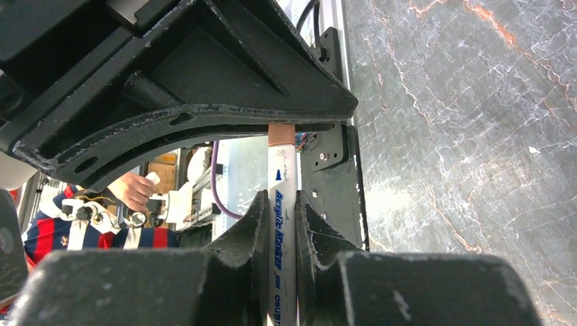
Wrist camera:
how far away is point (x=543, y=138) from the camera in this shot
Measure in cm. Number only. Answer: 19.1
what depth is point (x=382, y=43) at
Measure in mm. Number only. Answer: 331
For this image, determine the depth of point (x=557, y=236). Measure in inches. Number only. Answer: 7.1
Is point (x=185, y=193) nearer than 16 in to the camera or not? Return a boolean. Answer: False
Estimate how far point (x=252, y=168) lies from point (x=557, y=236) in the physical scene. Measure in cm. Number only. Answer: 50.2
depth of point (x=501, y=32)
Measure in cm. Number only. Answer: 22.1
